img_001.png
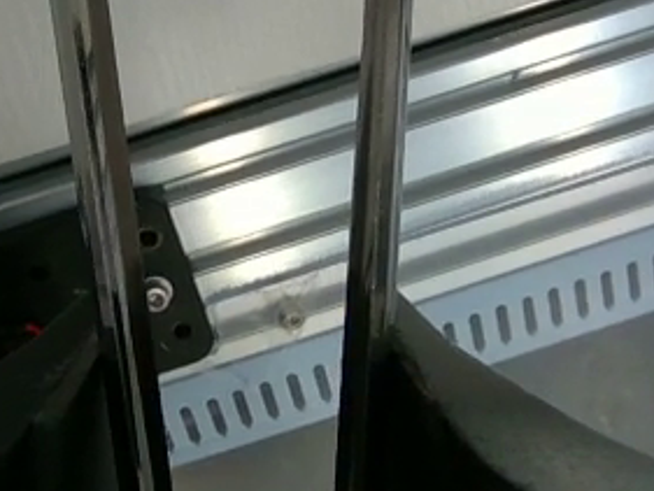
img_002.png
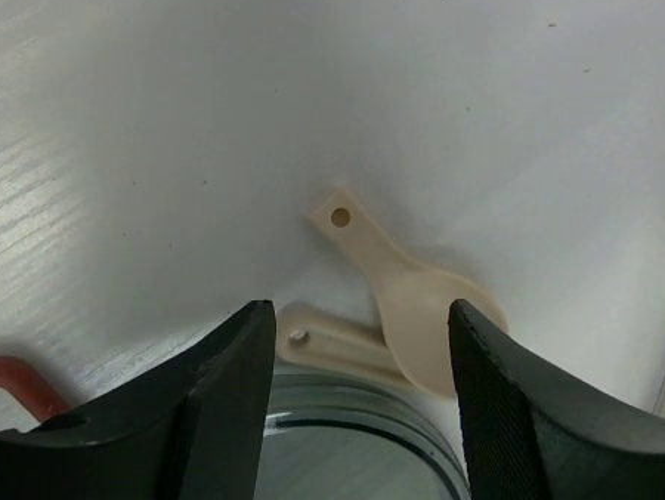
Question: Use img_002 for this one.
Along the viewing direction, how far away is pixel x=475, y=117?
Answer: 16.0 cm

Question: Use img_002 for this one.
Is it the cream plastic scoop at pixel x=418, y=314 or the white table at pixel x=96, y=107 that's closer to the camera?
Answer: The white table

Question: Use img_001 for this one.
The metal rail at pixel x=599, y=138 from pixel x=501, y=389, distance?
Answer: 26.6 cm

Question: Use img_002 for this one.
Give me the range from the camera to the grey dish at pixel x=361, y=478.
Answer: 17.4 cm

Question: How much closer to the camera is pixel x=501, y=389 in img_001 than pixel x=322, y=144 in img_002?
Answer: 5.2 cm

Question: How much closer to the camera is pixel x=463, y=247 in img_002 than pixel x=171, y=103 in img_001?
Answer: 13.4 cm

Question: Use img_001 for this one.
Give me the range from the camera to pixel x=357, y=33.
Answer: 30.8 cm

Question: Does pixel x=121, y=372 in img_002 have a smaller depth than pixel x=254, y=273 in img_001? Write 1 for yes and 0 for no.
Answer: 1

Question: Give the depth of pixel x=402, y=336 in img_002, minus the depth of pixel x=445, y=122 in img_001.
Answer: -15.8 cm

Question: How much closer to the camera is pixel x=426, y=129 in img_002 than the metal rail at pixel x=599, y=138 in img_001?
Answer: 18.8 cm

